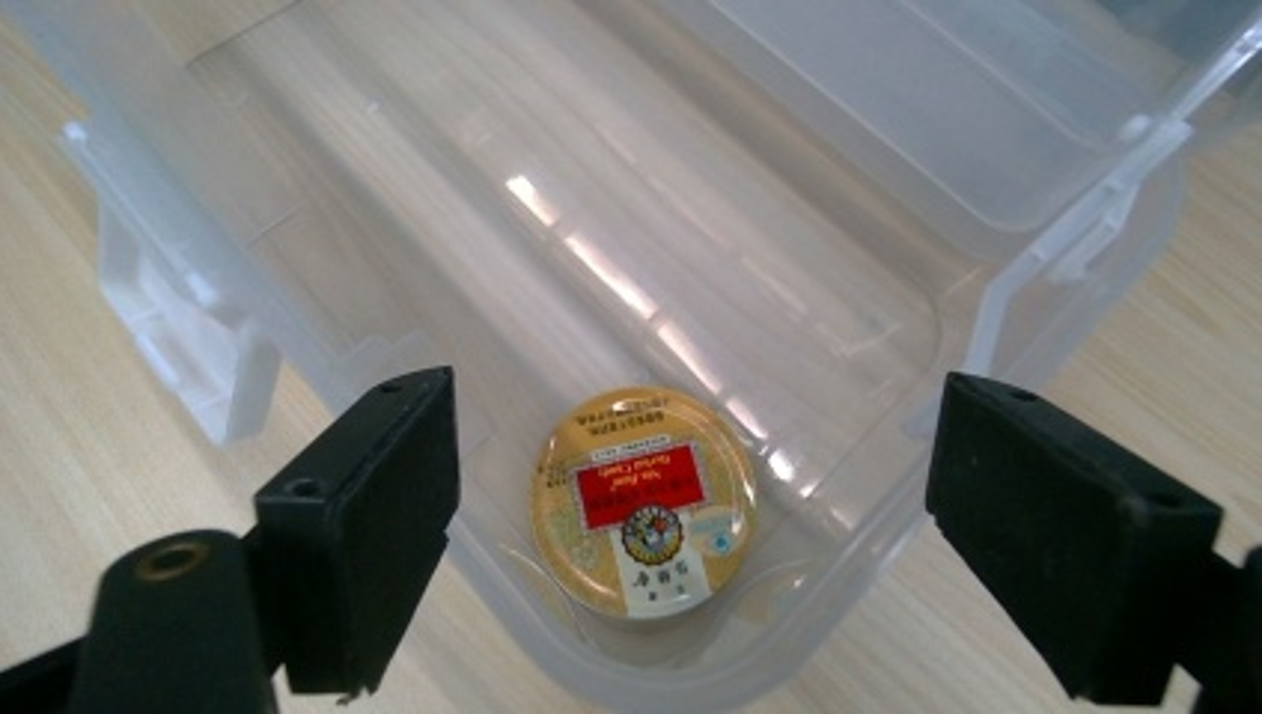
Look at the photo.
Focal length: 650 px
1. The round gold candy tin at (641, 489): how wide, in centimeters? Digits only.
6.7
